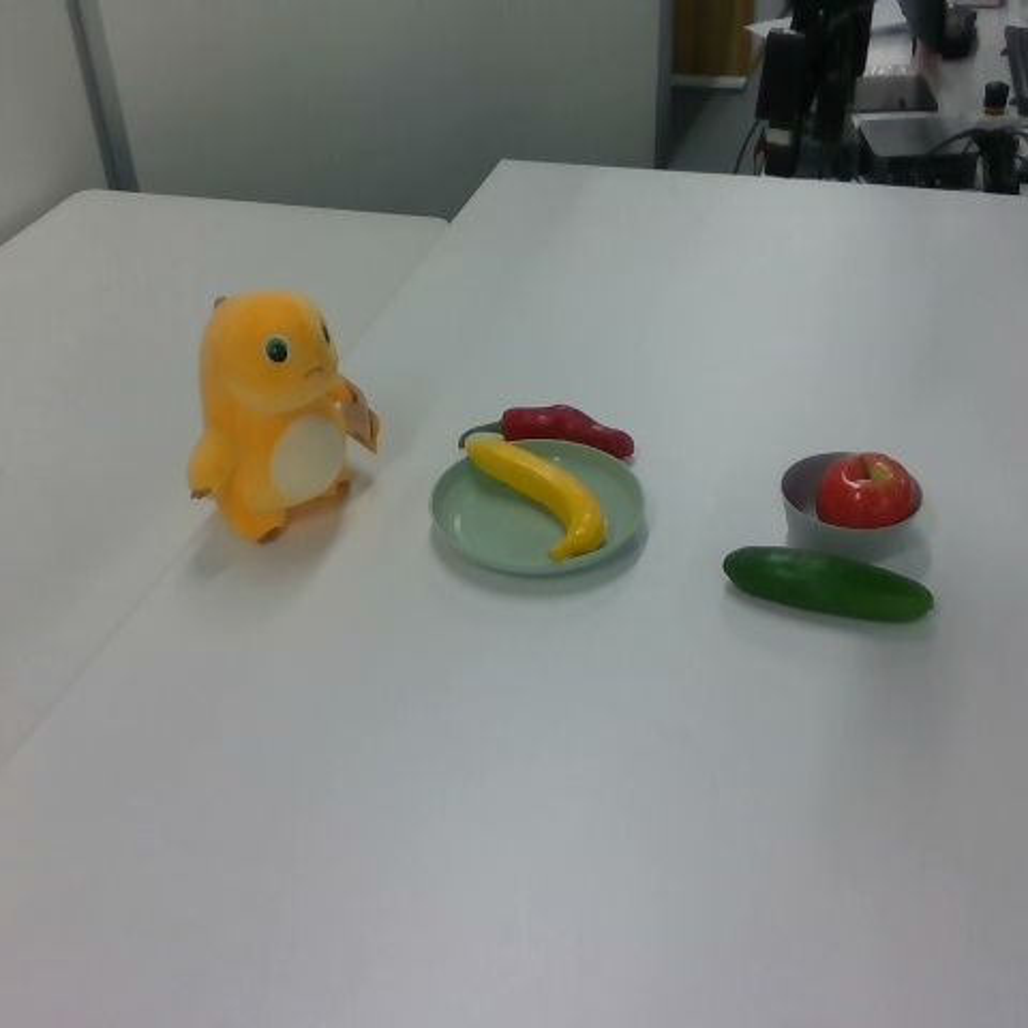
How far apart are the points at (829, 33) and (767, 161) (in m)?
0.094
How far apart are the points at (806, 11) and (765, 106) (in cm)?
6.6
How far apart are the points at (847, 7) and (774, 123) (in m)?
0.086
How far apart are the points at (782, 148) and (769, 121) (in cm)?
2.8
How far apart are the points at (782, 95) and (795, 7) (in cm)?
5.8
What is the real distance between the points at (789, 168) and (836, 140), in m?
0.093
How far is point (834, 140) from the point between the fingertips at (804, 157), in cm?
4.4
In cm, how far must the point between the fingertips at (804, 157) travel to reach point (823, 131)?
4.4
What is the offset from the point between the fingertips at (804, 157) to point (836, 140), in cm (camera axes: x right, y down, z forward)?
3.1, -2.0, 2.4
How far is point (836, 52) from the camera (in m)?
0.906
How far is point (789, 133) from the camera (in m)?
0.915
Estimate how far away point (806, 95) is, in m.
0.907
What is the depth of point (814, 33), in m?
0.890
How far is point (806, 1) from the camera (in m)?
0.885
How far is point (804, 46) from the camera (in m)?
0.871
